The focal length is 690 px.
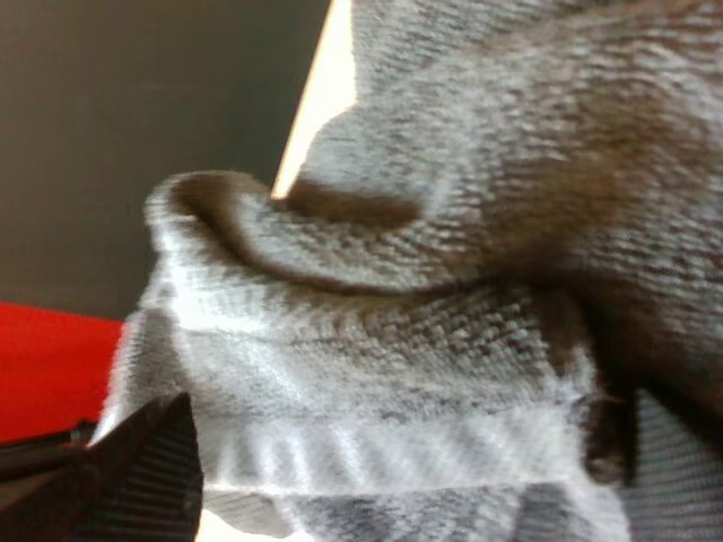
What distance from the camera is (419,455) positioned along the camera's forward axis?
14.5cm

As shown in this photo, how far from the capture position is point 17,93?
2.287 ft

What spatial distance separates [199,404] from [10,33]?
24.44 inches

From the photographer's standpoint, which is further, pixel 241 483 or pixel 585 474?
pixel 241 483

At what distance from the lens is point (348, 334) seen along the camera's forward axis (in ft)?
0.448

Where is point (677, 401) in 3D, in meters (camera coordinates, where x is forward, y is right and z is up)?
(0.100, 0.044, -0.017)

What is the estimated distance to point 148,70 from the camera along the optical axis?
2.392 feet

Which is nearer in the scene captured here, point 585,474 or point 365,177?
point 585,474

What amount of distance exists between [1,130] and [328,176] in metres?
0.684

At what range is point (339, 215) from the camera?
0.147 m

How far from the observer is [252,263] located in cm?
15.7

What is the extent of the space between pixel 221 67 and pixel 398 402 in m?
0.693

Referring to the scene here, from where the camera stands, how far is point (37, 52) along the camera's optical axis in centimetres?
67.8

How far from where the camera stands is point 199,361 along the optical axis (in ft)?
0.596

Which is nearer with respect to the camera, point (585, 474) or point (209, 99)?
point (585, 474)

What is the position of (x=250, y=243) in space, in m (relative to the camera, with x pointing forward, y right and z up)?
(0.159, -0.028, 0.009)

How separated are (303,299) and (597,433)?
2.47 inches

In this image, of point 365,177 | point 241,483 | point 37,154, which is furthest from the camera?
point 37,154

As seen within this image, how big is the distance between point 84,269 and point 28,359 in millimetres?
201

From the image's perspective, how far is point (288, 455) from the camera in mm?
166

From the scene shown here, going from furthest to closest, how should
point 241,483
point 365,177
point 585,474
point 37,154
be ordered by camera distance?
1. point 37,154
2. point 241,483
3. point 365,177
4. point 585,474

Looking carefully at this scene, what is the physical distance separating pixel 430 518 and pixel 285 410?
42 millimetres

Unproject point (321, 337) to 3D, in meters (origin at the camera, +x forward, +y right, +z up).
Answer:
(0.142, -0.010, -0.011)
